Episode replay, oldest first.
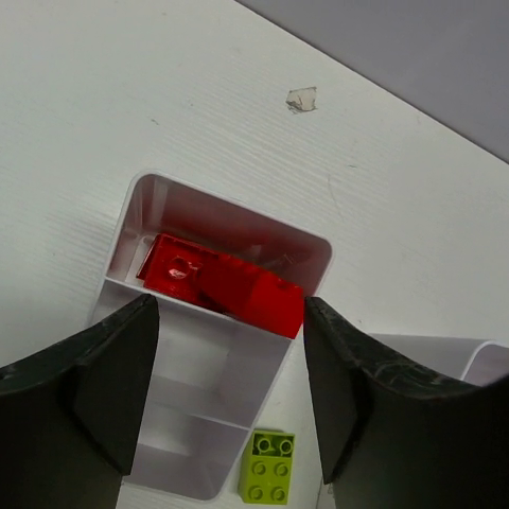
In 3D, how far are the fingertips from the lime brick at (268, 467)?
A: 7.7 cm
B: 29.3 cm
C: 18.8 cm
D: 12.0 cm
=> C
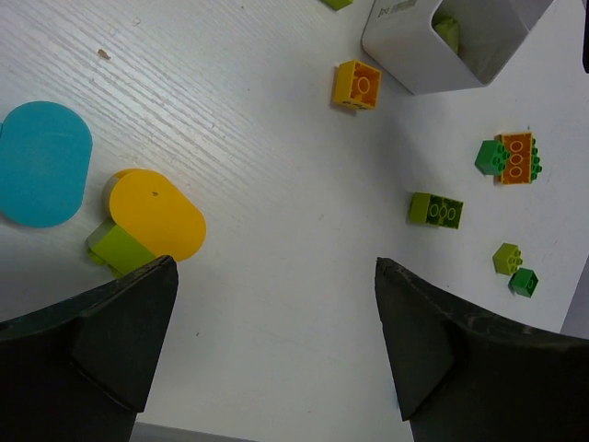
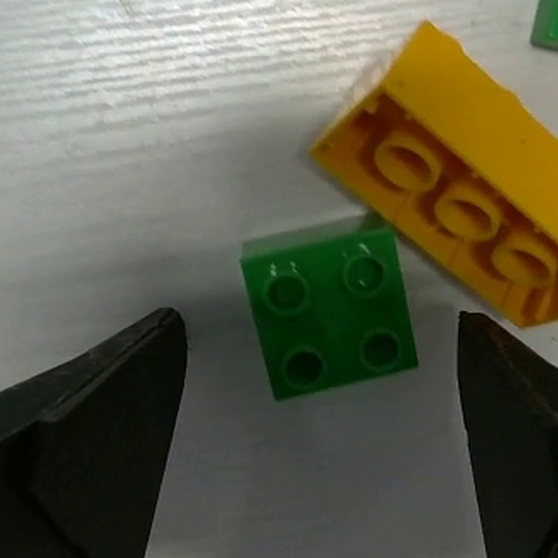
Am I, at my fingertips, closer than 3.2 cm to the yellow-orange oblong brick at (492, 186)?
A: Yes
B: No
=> B
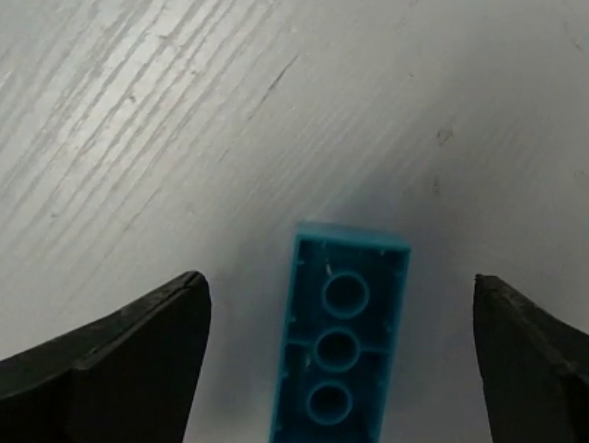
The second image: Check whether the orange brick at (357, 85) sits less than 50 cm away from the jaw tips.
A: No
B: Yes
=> B
